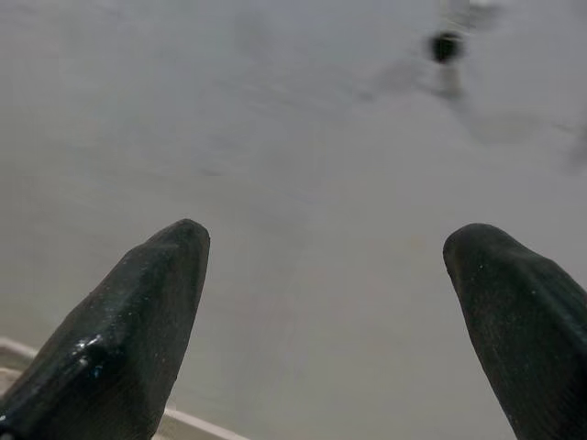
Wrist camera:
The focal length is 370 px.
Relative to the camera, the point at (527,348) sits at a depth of 0.068 metres.
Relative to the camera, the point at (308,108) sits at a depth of 0.547 metres.
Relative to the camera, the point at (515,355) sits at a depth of 0.071 metres.
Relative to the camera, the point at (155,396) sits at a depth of 0.069 metres.
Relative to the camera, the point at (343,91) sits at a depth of 0.527 metres.
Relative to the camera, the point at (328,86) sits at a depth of 0.530 metres.
